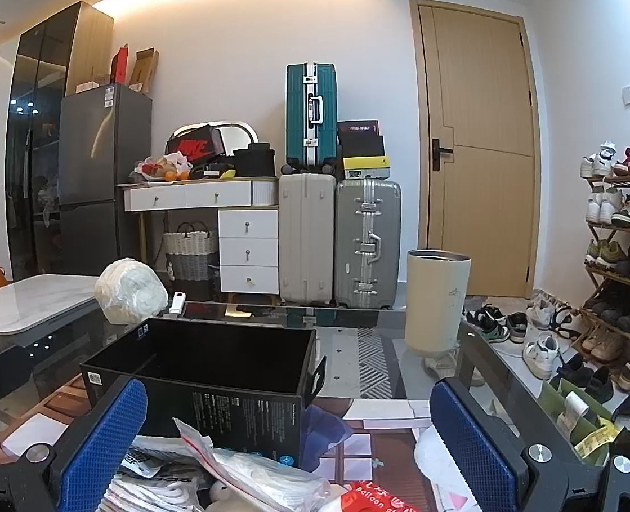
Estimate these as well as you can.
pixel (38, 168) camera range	1.93 m.
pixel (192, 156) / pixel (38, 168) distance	1.31 m.
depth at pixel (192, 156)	2.02 m.
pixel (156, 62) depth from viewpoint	2.15 m.
